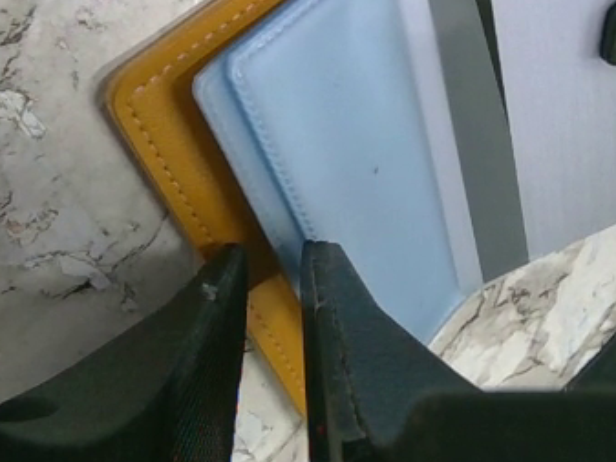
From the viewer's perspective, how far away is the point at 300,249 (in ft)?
0.502

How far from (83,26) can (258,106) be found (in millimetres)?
32

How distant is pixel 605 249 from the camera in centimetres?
24.6

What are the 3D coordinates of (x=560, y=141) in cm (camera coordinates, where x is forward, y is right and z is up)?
(17.7, 5.7, 2.0)

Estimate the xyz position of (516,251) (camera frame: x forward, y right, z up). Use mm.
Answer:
(189, 49, -4)

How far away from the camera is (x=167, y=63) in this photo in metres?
0.128

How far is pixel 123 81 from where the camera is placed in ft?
0.408

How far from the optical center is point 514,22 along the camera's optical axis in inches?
6.19

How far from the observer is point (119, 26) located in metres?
0.122

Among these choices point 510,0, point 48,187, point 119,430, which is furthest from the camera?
point 510,0

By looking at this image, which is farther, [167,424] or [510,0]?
[510,0]

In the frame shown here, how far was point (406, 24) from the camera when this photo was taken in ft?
0.487

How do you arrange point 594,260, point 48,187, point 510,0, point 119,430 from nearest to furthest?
1. point 119,430
2. point 48,187
3. point 510,0
4. point 594,260

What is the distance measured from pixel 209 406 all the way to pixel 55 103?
0.054 m

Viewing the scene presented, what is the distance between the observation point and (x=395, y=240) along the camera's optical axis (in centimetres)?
16.7

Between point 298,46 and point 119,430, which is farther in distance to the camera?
point 298,46

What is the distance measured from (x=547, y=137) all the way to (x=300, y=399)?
0.080m

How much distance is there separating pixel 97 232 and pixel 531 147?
0.315 feet

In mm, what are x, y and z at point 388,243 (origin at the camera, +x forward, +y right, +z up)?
(166, 17, -2)

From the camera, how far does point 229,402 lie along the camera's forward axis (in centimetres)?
12.0

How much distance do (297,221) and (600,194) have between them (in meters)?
0.084

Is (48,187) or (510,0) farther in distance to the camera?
(510,0)

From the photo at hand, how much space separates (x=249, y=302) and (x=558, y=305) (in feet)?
0.393
